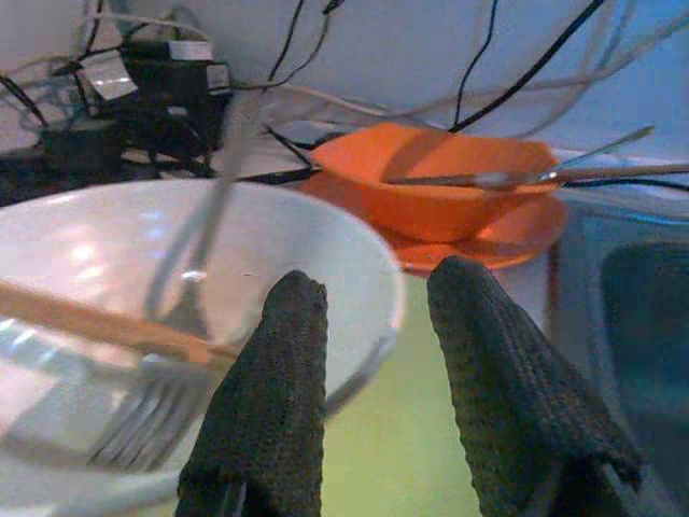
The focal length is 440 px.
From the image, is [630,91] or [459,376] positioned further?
[630,91]

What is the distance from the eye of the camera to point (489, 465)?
62 millimetres

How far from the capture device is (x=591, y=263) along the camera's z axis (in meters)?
0.320

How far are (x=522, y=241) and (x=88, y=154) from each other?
35.1cm

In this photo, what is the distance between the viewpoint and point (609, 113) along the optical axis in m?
0.415

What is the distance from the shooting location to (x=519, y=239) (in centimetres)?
32.6

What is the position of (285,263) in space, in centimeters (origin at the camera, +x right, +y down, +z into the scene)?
(-2.8, 0.2, 19.8)

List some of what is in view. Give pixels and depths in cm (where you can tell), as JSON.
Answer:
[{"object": "fork", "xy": [151, 409]}, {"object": "white bowl", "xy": [129, 280], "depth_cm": 18.9}]

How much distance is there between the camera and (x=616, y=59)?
39.2cm

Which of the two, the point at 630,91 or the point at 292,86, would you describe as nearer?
the point at 630,91

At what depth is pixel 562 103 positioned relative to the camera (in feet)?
1.399

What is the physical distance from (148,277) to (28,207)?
0.052 metres

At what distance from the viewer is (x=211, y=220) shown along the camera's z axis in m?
0.209

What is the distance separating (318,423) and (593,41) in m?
0.457

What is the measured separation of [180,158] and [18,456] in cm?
39.6

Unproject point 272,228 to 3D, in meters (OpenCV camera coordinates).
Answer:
(-0.036, -0.014, 0.206)

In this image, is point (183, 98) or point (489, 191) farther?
point (183, 98)

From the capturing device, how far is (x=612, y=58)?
39.3 centimetres
